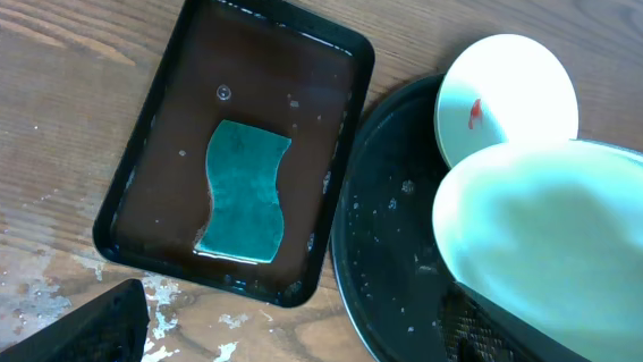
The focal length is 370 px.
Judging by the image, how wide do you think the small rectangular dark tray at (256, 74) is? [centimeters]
around 19.6 cm

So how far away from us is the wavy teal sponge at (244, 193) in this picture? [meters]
around 0.328 m

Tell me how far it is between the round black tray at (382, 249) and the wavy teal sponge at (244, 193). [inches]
around 6.0 in

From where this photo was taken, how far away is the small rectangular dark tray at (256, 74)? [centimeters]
around 36.5 cm

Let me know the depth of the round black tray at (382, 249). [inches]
around 14.6 in

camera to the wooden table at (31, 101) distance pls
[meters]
around 0.315 m

